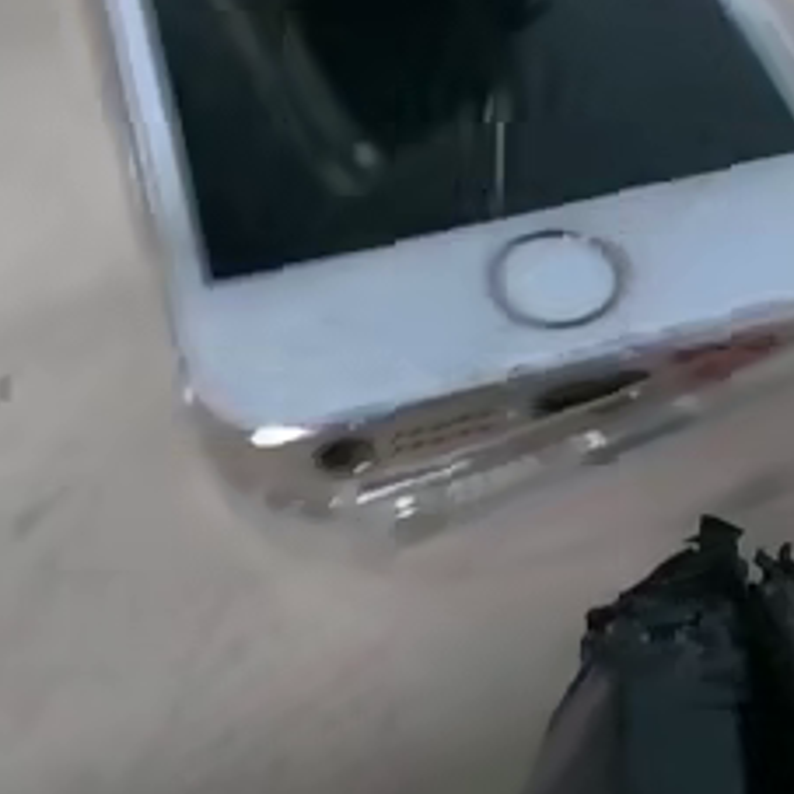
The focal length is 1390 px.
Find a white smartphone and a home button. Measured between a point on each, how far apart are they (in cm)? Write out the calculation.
White smartphone: pixel (428, 306), depth ≈ 11.9 cm
Home button: pixel (554, 278), depth ≈ 12.2 cm
Difference in the image plane ≈ 1.1 cm
Depth difference = 12.2 - 11.9 = 0.3 cm
Distance = √(difference in the image plane² + depth difference²) = √(1.1² + 0.3²) = 1.1 cm
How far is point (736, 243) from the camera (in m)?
0.125
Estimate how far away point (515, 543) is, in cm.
11.3
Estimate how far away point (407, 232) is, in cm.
12.4
